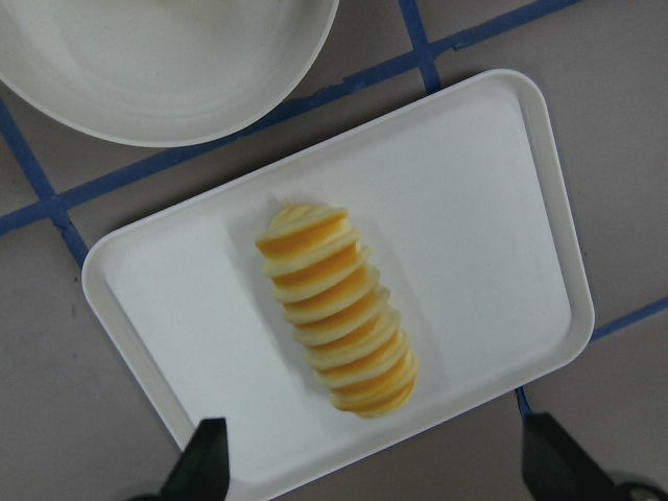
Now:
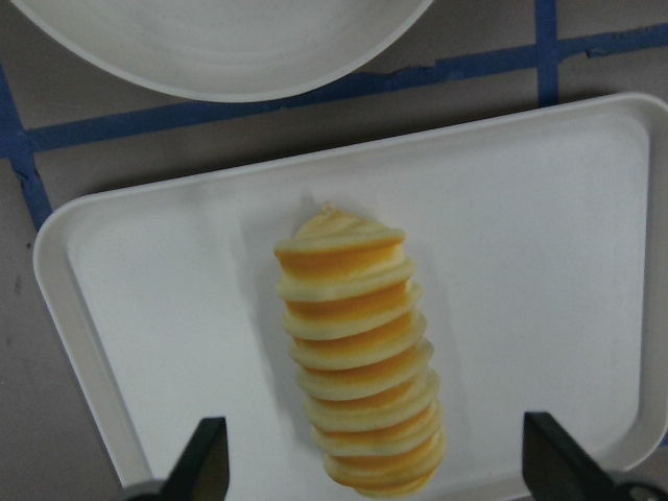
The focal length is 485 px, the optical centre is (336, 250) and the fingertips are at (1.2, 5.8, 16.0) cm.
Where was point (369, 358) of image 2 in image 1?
[340, 306]
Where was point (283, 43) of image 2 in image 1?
[228, 92]
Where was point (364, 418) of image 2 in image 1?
[347, 353]
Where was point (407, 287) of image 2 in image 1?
[357, 249]
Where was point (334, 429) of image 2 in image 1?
[328, 367]
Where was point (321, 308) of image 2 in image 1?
[297, 276]
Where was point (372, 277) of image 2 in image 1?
[327, 245]
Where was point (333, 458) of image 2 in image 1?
[333, 391]
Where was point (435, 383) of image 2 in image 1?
[397, 317]
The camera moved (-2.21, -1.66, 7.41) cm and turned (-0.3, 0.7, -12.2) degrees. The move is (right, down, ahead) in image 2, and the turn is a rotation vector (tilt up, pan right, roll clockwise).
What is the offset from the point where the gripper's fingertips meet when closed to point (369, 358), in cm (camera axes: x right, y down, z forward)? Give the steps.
In image 1: (340, 306)
Lens distortion: small
Corrected for the turn = (340, 306) rotated by (0.3, -0.7, 12.2) degrees = (322, 302)
Shift in y = 302 − 358 = -56 px
Pixels from centre = 302 − 250 = 52 px
Depth = (focal length × move down − pixels from centre × move ahead) / shift = (485 × (-1.66) − 52 × 7.41) / (-56) = (-805.1 − 385.32) / (-56) = -1190.42 / (-56) = 21.3 cm
Right of the camera = (x − centre x) × depth / focal length = (369 − 336) × 21.3 / 485 = 1.4 cm
Down from the camera = (y − centre y) × depth / focal length = (358 − 250) × 21.3 / 485 = 4.7 cm
From the fingertips = (right, down, depth) − fingertips = (1.4, 4.7, 21.3) − (1.2, 5.8, 16.0) = (0.2, -1.1, 5.3) cm
Between the fingers? no
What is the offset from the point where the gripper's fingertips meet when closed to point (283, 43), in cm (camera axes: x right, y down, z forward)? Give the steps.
In image 1: (228, 92)
Lens distortion: small
Corrected for the turn = (228, 92) rotated by (0.3, -0.7, 12.2) degrees = (258, 69)
Shift in y = 69 − 43 = 26 px
Pixels from centre = 69 − 250 = -181 px
Depth = (focal length × move down − pixels from centre × move ahead) / shift = (485 × (-1.66) − (-181) × 7.41) / 26 = (-805.1 − (-1341.21)) / 26 = 536.11 / 26 = 20.6 cm
Right of the camera = (x − centre x) × depth / focal length = (283 − 336) × 20.6 / 485 = -2.3 cm
Down from the camera = (y − centre y) × depth / focal length = (43 − 250) × 20.6 / 485 = -8.8 cm
From the fingertips = (right, down, depth) − fingertips = (-2.3, -8.8, 20.6) − (1.2, 5.8, 16.0) = (-3.5, -14.6, 4.6) cm
Between the fingers? no
